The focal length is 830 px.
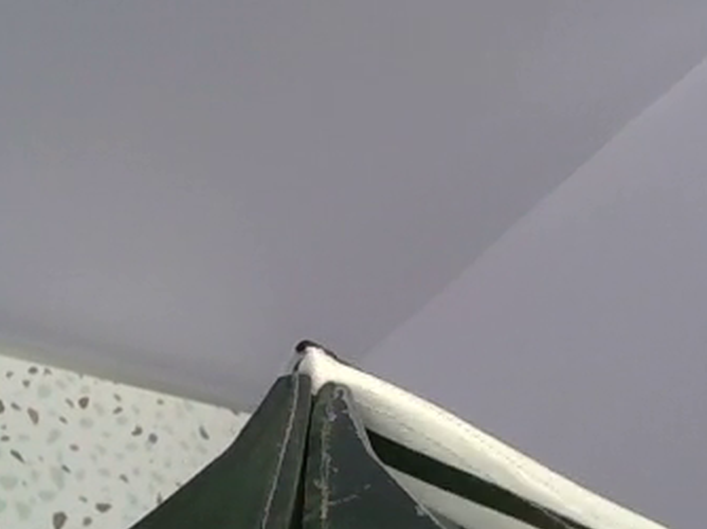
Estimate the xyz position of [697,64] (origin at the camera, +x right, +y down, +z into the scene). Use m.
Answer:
(0.423, -0.246, 1.005)

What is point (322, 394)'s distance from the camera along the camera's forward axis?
13.3 centimetres

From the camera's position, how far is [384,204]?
3.260 feet

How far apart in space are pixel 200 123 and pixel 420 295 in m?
0.456

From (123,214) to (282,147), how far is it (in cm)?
18.1

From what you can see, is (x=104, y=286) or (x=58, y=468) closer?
(x=58, y=468)

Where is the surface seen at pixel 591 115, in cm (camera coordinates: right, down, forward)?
(28.9, -18.1, 99.9)

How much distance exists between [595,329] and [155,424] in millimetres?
550

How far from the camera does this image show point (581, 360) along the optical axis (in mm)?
1000

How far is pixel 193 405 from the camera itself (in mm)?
1093

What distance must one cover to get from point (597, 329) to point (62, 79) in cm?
66.2

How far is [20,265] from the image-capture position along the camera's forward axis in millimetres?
866

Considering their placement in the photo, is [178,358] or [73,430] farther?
[178,358]

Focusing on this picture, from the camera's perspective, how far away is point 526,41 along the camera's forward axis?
0.876 m

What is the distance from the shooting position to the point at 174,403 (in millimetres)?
1067

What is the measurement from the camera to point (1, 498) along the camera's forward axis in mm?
789

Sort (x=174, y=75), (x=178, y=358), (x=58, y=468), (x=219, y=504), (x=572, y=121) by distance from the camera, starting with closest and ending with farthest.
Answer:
(x=219, y=504) < (x=174, y=75) < (x=58, y=468) < (x=572, y=121) < (x=178, y=358)

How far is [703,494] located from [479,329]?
0.353 m

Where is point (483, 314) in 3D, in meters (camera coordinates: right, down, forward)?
(0.176, 0.067, 1.115)

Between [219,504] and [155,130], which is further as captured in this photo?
[155,130]

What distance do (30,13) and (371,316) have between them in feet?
2.056

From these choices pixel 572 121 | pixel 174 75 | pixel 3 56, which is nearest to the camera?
pixel 3 56

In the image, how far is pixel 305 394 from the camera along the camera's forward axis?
0.133 metres
